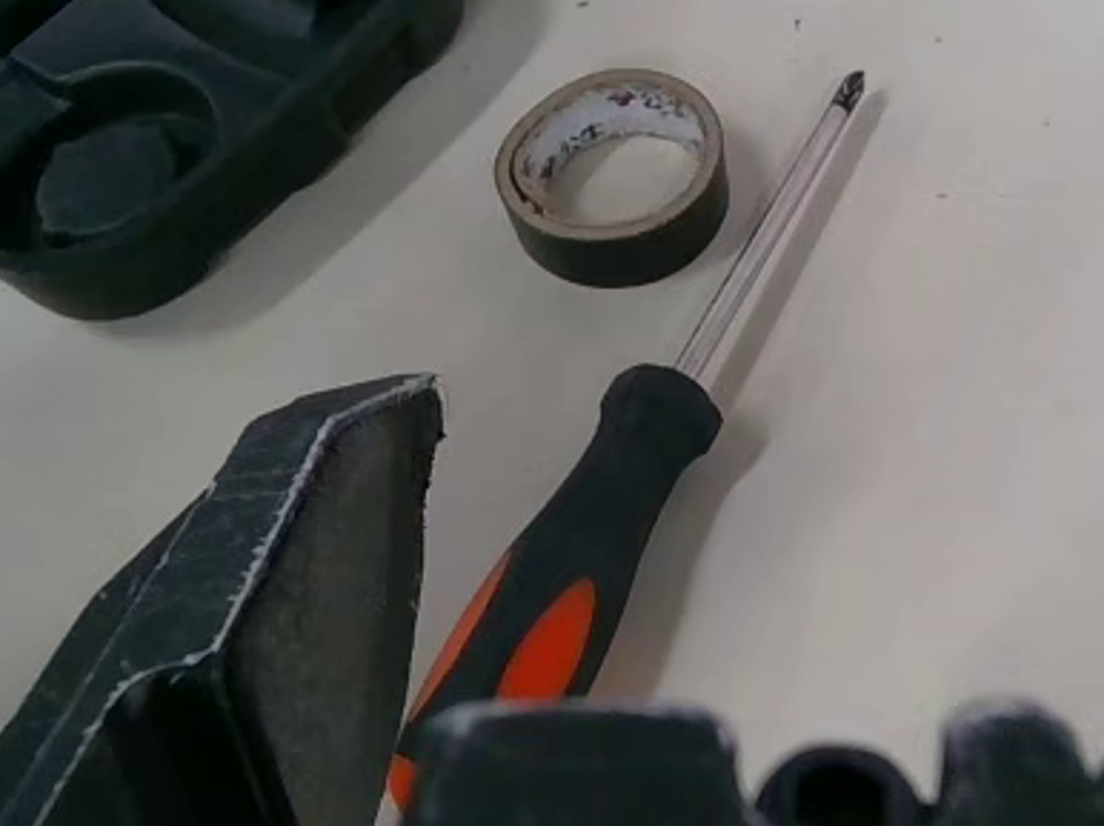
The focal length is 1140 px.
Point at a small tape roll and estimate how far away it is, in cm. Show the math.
Position in the image: (610, 107)
Endpoints: (500, 190), (724, 168)
Apparent size = √((724 - 500)² + (190 - 168)²) = 225 px
True size ≈ 4.9 cm
Depth = focal length × true size / apparent size = 1140 × 4.9 / 225 = 24.8 cm
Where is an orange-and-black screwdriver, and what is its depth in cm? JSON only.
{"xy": [536, 630], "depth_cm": 20.1}
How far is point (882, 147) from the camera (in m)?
0.26
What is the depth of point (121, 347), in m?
0.25
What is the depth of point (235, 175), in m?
0.26
